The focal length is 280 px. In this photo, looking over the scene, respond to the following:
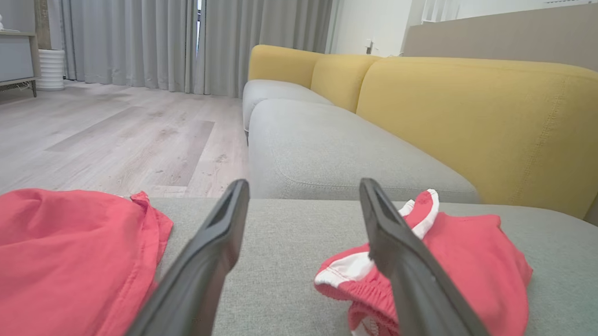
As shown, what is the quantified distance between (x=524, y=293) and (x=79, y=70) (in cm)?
402.2

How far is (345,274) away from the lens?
0.672 ft

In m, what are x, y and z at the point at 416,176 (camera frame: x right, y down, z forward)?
(0.294, 0.020, 0.703)

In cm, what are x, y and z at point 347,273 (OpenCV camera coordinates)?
(3.5, 7.7, 20.6)

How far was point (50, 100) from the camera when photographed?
219.2 cm

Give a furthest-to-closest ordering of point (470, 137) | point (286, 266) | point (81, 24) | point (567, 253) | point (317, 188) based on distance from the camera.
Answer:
point (81, 24) > point (470, 137) > point (317, 188) > point (567, 253) > point (286, 266)

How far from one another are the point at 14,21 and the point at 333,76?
8.920 ft

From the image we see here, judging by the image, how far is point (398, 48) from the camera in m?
1.84

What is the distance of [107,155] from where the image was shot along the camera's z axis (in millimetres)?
1378

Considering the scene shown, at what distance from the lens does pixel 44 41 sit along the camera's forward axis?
2.38m

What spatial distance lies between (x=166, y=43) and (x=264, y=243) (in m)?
3.51

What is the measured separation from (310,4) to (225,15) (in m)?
0.99

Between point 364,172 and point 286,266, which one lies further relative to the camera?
point 364,172

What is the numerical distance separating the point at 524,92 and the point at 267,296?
80.4 cm

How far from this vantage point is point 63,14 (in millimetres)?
2852

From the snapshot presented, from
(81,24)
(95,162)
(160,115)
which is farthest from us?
(81,24)

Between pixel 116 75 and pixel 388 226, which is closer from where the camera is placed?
pixel 388 226

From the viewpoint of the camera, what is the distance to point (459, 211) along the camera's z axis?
0.49 m

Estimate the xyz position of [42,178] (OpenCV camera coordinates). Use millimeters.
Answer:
(-1003, 43, 1087)

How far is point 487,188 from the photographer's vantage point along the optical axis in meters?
0.76

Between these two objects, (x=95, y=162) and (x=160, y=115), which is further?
(x=160, y=115)

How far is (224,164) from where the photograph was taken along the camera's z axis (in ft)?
4.87

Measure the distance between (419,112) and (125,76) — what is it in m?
3.31
